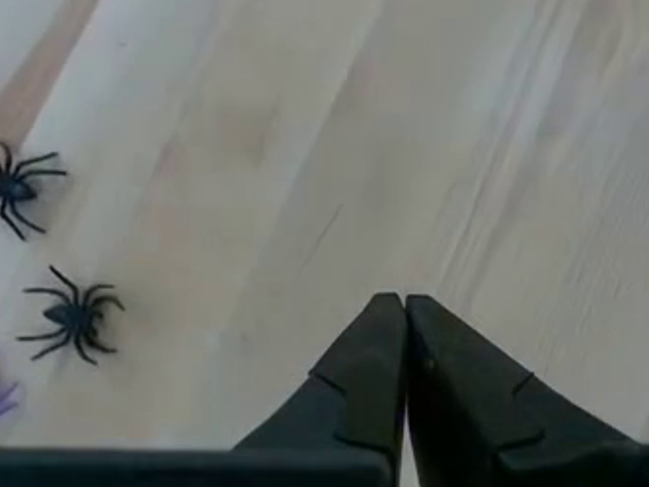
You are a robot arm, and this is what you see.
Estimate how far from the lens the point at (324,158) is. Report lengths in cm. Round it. Estimated at 21 cm.
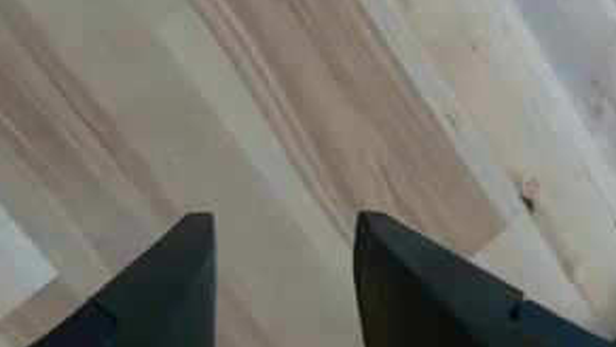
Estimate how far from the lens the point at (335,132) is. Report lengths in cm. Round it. Estimated at 29 cm.
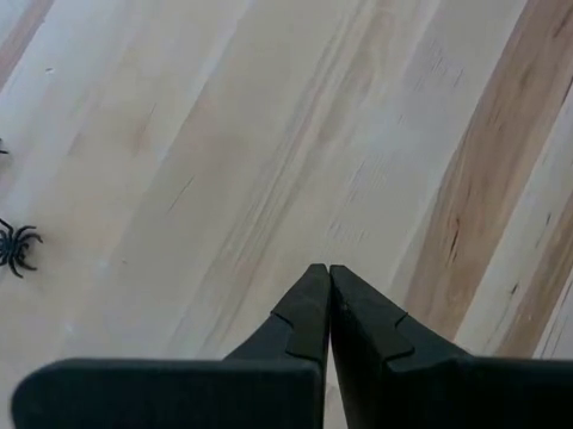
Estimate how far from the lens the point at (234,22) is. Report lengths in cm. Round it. Estimated at 20 cm.
